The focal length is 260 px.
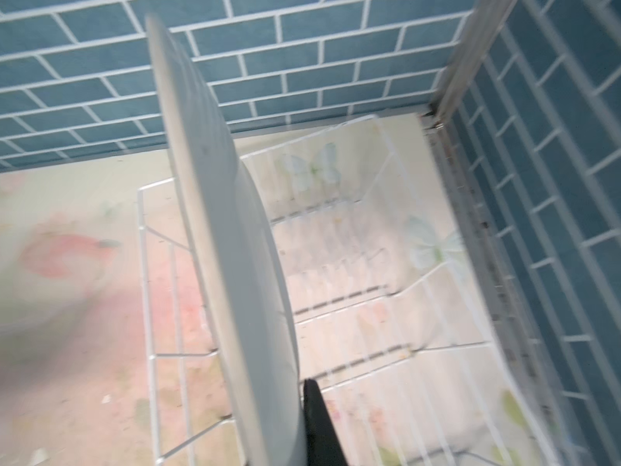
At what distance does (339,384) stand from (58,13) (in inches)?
22.68

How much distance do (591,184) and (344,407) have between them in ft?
1.214

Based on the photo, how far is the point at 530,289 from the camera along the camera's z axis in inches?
15.90

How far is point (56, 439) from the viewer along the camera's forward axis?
319 mm

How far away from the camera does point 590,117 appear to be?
0.309 meters

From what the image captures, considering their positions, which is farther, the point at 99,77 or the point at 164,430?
the point at 99,77

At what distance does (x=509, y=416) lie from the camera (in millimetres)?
333

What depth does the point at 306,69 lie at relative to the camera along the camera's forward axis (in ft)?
1.470

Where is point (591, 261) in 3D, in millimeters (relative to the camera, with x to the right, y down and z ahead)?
(314, 30, 318)

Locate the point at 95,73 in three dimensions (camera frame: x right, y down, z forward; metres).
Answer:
(-0.333, -0.230, 0.392)

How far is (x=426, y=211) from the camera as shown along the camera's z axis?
1.450 feet

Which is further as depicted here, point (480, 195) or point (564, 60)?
point (480, 195)

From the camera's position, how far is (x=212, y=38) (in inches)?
15.04

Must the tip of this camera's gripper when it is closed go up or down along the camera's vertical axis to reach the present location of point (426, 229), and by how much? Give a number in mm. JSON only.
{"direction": "up", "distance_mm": 58}

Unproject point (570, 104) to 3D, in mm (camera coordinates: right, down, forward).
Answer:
(295, -137, 329)

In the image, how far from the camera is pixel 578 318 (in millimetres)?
338

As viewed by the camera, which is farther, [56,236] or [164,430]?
[56,236]

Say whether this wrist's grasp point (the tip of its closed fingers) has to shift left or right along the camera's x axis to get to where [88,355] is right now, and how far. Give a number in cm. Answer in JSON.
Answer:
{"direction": "left", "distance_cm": 32.3}

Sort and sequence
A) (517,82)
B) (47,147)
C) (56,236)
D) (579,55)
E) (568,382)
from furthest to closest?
(47,147)
(56,236)
(517,82)
(568,382)
(579,55)

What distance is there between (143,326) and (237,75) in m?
0.402

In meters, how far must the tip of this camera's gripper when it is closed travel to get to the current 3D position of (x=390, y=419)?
0.308

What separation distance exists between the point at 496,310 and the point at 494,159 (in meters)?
0.224

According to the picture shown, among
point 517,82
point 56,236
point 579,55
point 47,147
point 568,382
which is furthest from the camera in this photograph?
point 47,147

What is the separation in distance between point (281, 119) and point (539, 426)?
1.965ft

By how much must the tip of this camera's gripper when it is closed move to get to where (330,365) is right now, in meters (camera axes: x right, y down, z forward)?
(0.034, 0.114, 0.261)

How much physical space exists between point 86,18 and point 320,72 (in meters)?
0.333

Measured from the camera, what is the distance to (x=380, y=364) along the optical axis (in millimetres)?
353
